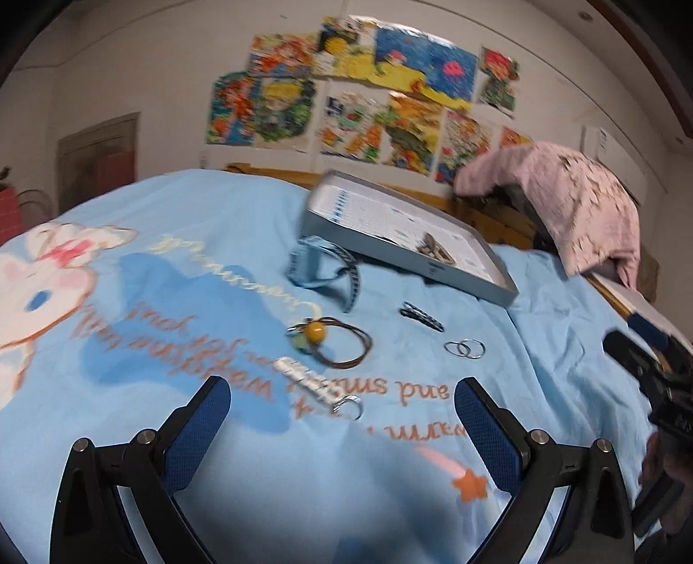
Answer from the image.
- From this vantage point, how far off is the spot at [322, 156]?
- Depth: 112.3 centimetres.
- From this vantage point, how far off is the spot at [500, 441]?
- Depth: 6.5 centimetres.
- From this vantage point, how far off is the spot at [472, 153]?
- Depth: 111.0 centimetres.
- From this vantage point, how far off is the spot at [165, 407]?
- Depth: 11.4 centimetres.
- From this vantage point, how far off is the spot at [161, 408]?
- Depth: 11.2 centimetres.
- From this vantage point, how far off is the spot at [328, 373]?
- Depth: 20.7 centimetres.
